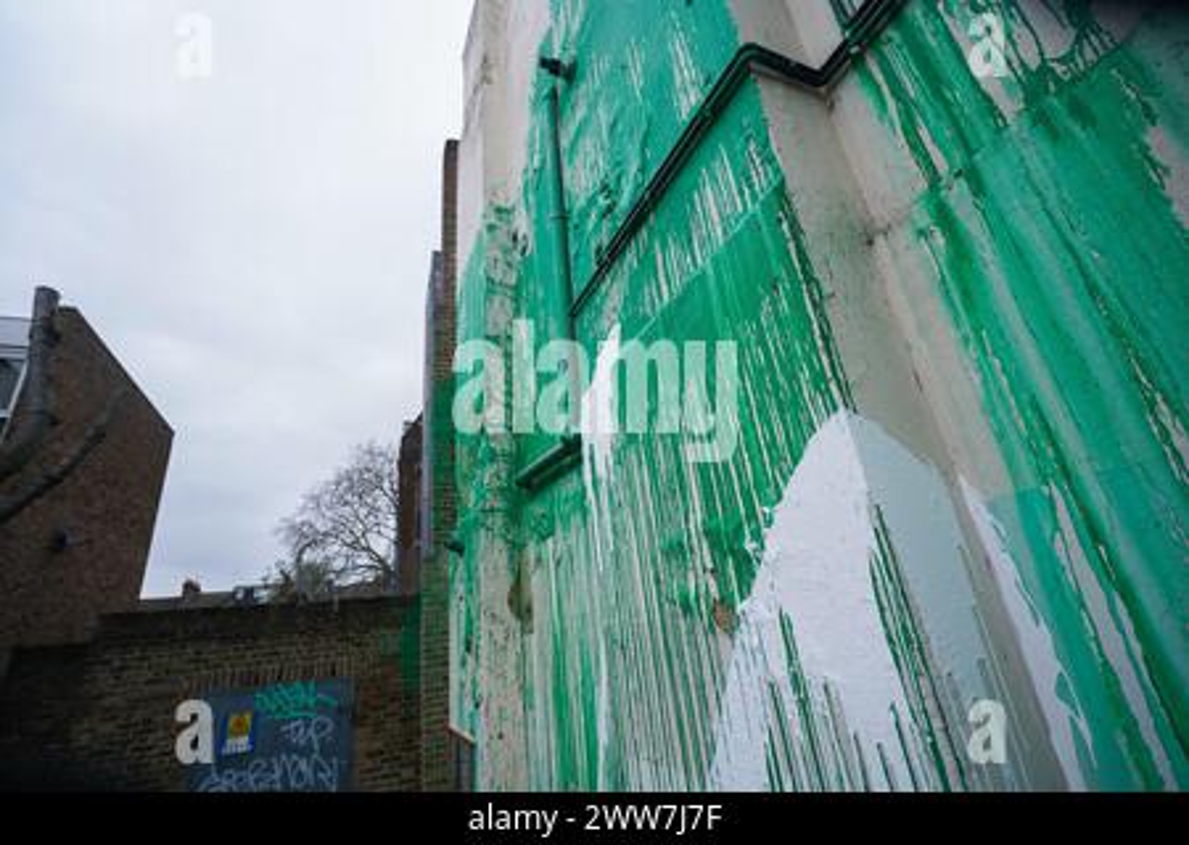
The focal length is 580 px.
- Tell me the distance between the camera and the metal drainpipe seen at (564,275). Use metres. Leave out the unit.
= 4.3
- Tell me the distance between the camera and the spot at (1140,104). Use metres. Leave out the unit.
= 1.8
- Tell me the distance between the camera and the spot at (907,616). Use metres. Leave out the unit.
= 1.9
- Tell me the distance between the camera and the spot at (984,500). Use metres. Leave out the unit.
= 2.0
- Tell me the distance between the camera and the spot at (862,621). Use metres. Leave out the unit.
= 2.0
